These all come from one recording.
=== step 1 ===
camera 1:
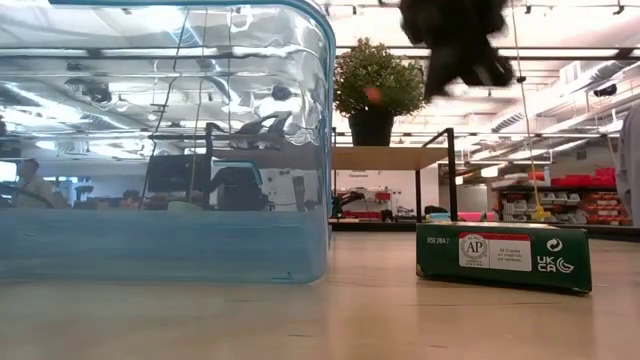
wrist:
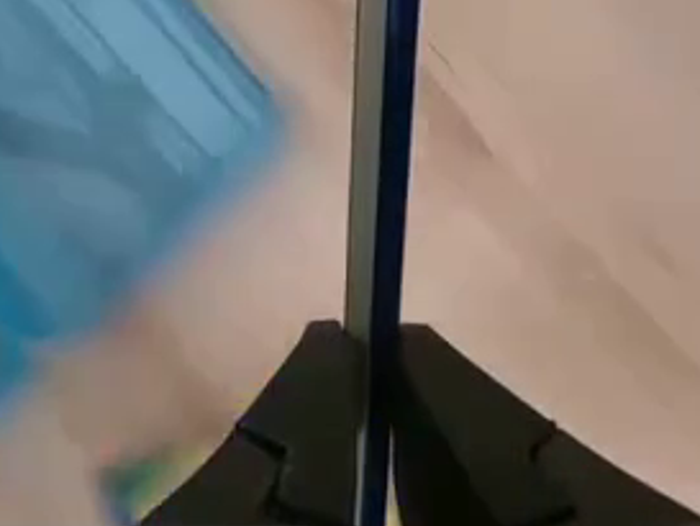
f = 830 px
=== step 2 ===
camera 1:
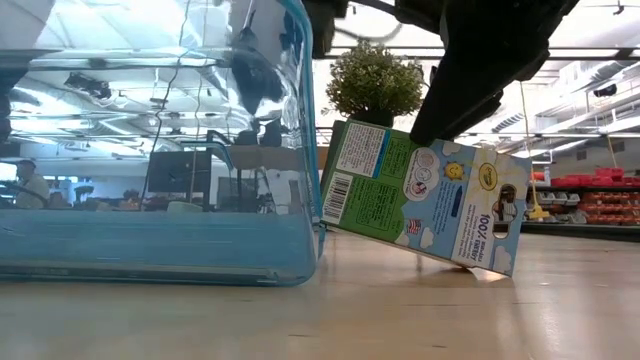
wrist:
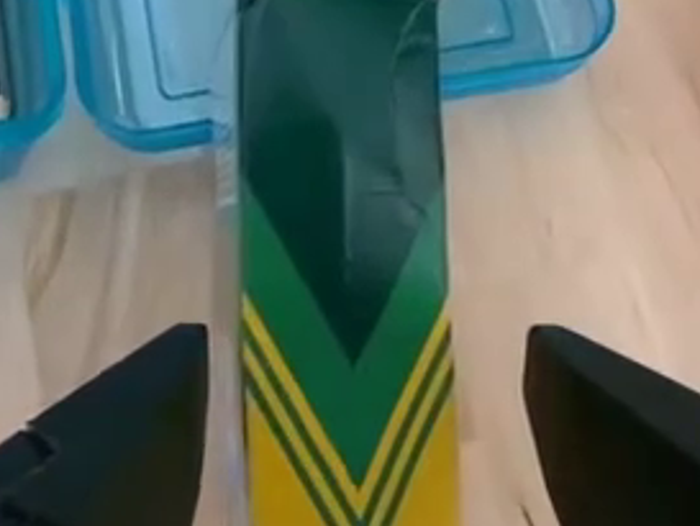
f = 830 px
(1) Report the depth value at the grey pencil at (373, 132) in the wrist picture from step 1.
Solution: From where the picture was taken, the grey pencil at (373, 132) in the wrist picture from step 1 is about 93 mm away.
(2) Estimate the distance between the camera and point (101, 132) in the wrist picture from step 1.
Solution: The camera sees point (101, 132) in the wrist picture from step 1 at a depth of 306 mm.
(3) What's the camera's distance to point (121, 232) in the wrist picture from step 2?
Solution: Point (121, 232) in the wrist picture from step 2 has a depth from the camera of 192 mm.
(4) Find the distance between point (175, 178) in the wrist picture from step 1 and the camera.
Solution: The depth of point (175, 178) in the wrist picture from step 1 is 297 mm.
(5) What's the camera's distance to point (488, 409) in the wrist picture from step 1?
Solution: Judging by eye, point (488, 409) in the wrist picture from step 1 is 81 mm from the camera.
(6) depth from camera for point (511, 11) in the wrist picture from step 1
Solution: Seen from the camera, point (511, 11) in the wrist picture from step 1 lies at a depth of 262 mm.
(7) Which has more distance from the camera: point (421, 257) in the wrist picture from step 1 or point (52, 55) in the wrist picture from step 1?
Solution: Of point (52, 55) in the wrist picture from step 1 and point (421, 257) in the wrist picture from step 1, the one sitting further away is point (52, 55) in the wrist picture from step 1.
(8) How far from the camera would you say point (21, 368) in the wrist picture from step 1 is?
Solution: The estimated depth of point (21, 368) in the wrist picture from step 1 from the camera is 318 mm.
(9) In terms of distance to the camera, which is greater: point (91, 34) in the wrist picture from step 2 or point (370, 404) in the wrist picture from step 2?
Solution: Between point (91, 34) in the wrist picture from step 2 and point (370, 404) in the wrist picture from step 2, the greater distance from the camera belongs to point (91, 34) in the wrist picture from step 2.
